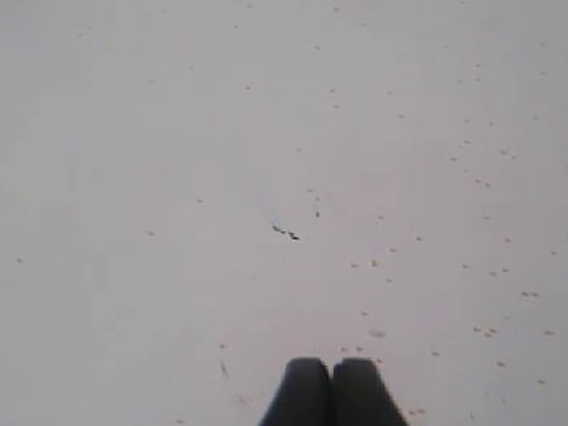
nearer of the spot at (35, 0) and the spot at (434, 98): the spot at (434, 98)
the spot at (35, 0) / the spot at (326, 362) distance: 0.34 m
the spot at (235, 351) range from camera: 0.29 m
